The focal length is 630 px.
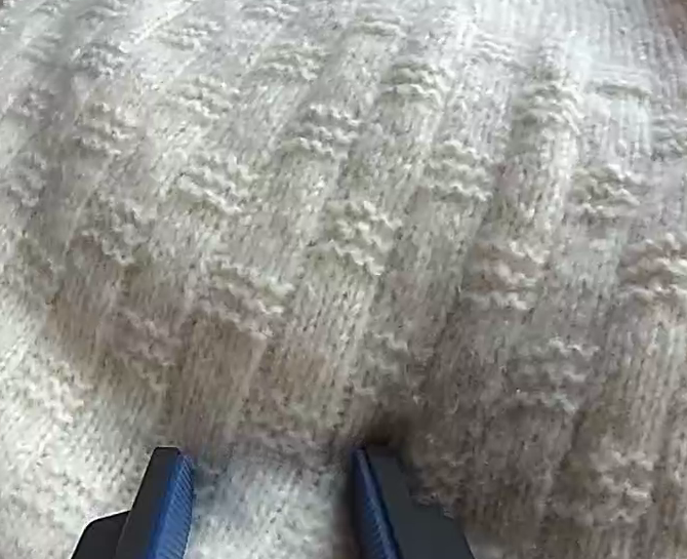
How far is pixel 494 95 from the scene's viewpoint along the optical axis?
0.134 meters

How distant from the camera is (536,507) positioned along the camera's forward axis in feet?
0.350

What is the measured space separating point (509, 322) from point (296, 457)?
0.048 m

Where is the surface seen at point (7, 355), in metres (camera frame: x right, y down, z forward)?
(-0.073, 0.017, 0.124)

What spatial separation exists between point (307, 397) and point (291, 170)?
47 mm

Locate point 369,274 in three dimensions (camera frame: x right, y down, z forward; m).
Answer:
(0.005, -0.001, 0.123)

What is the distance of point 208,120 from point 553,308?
0.084 metres

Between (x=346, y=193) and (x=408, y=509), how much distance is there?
6.3 cm

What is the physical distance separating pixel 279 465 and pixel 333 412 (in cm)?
1.5

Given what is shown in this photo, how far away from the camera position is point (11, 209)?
0.137 m

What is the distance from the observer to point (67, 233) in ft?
0.434

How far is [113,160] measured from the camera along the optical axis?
13.6 cm

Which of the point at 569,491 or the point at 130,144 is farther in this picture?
the point at 130,144

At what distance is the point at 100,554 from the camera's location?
0.084m

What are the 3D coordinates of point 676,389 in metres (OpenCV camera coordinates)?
(0.060, 0.019, 0.100)

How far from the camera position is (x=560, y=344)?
0.365ft

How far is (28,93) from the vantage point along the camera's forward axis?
150mm

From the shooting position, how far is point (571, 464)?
4.13 inches
